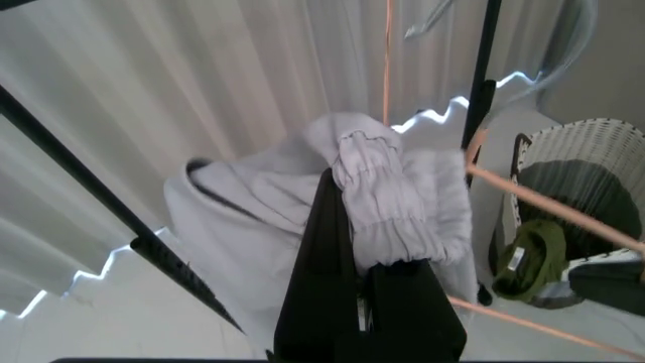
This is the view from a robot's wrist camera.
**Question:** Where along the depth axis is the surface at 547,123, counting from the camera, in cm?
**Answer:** 156 centimeters

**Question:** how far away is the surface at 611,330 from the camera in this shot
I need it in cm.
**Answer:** 99 centimeters

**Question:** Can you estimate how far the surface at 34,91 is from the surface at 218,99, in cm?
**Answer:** 53 centimeters

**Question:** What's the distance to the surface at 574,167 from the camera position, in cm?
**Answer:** 105 centimeters

